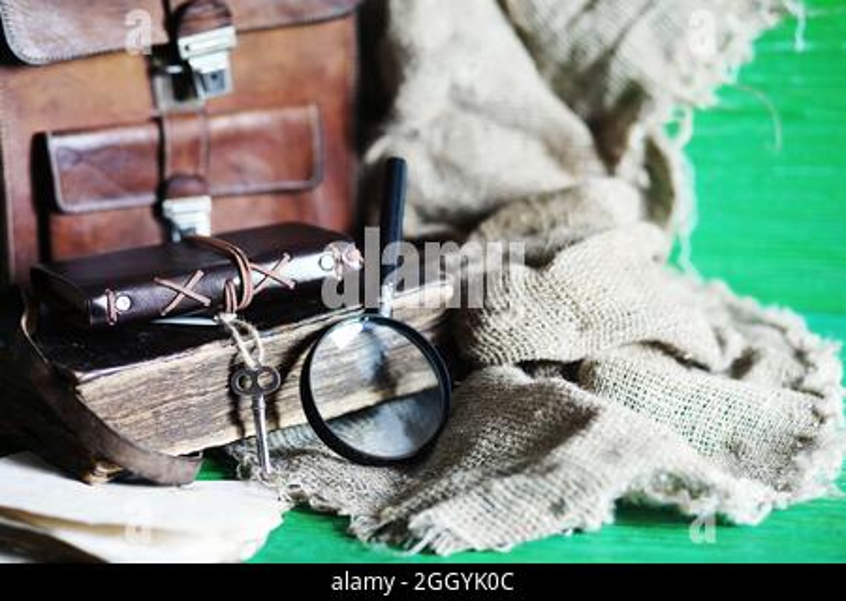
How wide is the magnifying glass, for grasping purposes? 8.0 cm.
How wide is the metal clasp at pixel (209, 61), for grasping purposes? 2.8 cm.
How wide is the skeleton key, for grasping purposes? 2.2 cm.
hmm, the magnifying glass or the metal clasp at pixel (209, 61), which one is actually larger The magnifying glass.
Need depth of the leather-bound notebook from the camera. 102.8 cm.
